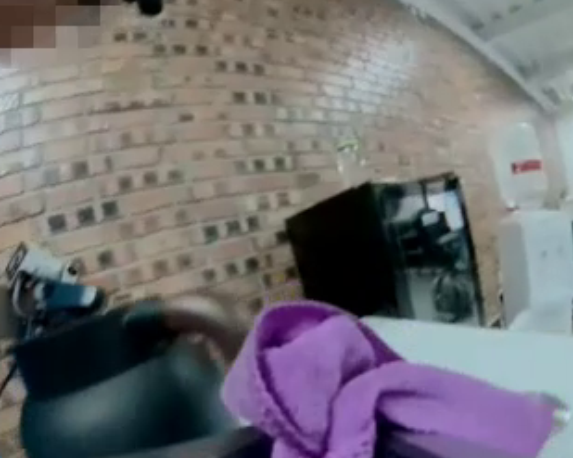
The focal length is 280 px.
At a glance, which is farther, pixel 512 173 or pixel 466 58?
pixel 466 58

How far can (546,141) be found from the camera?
10.528ft

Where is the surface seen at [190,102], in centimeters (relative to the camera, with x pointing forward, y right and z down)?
(84.3, -29.3, -38.5)

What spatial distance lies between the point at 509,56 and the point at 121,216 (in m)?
4.62

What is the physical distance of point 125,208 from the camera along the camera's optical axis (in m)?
0.71

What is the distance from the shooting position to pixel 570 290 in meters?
0.92

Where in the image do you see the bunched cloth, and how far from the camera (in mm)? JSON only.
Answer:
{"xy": [319, 455], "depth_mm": 70}

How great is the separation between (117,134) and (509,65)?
4.22 metres

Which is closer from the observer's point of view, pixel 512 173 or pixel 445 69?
pixel 512 173

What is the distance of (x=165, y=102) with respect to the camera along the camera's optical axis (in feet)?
2.65

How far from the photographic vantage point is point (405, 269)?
0.55 metres

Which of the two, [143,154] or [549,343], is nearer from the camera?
[549,343]

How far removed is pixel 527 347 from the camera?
0.28 m

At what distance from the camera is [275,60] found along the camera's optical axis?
1020 mm

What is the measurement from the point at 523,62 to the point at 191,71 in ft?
14.91

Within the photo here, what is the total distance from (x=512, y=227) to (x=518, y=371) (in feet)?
3.78

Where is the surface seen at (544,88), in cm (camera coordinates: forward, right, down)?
(342.8, 407.6, -262.2)

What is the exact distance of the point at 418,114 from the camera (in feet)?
4.63
